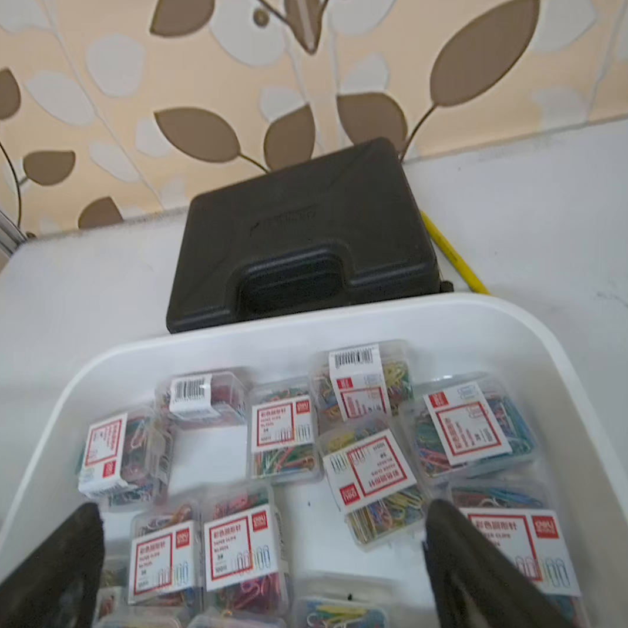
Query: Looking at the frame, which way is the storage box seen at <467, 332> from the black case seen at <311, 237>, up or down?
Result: Down.
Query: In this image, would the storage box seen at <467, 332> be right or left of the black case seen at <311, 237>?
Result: Right.
